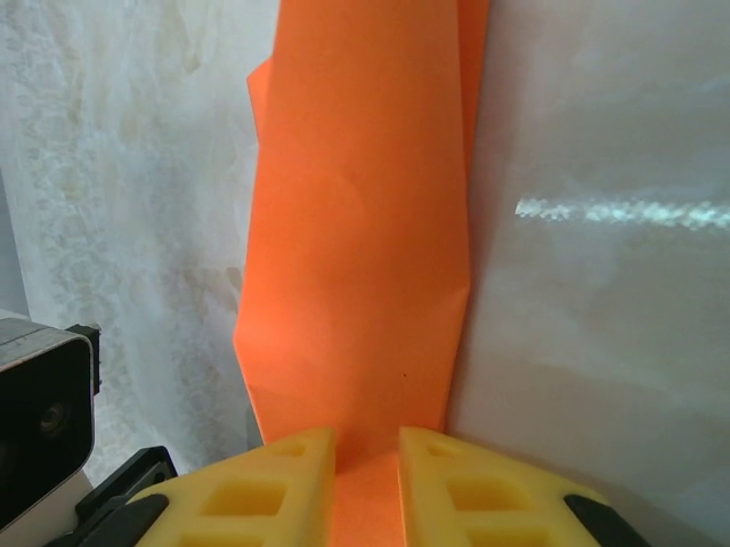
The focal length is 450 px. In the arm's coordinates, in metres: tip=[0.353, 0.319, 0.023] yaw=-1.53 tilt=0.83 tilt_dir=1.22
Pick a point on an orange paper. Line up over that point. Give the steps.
Orange paper: pixel (348, 329)
Spot straight below the gripper: (378, 442)
Offset right in the picture ≈ -0.006 m
Offset up in the picture ≈ 0.024 m
Picture right, in the arm's axes = (cos(yaw), sin(yaw)) = (cos(-1.53), sin(-1.53)) = (0.041, -0.999)
Picture up, in the arm's axes = (-sin(yaw), cos(yaw)) = (0.999, 0.041)
Move = offset right × picture right + offset up × picture up = -0.006 × (0.041, -0.999) + 0.024 × (0.999, 0.041) = (0.024, 0.007) m
New position = tip + move = (0.353, 0.319) + (0.024, 0.007) = (0.377, 0.326) m
Distance to move = √(0.024² + 0.007²) = 0.025 m
Lined up before the move (within 0.02 m)? 0.025 ≥ 0.02, so no
